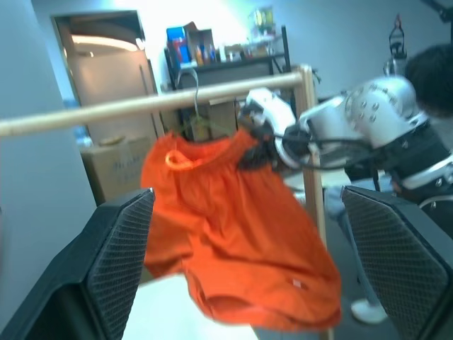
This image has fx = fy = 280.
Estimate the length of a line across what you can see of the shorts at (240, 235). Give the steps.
True size ≈ 27.2 cm
Edges: (235, 133), (245, 324)
Size in the image = √((245 − 235)² + (324 − 133)²) = 191 px
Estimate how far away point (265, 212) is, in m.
0.447
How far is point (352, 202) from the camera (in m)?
0.099
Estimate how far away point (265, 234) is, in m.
0.437
